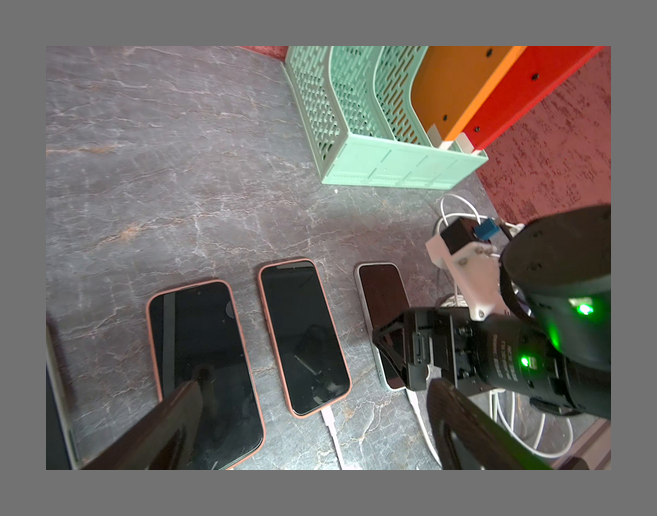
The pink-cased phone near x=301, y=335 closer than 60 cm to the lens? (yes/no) Yes.
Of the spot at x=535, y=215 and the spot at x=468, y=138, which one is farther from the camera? The spot at x=535, y=215.
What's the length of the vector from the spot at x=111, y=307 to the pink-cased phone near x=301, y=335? 17.9 cm.
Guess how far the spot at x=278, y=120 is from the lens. 38.7 cm.
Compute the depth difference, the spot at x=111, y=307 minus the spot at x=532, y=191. -40.6 cm.
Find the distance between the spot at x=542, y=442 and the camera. 36.8 cm.
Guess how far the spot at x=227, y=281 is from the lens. 25.2 cm.
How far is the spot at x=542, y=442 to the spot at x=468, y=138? 46.1 cm.
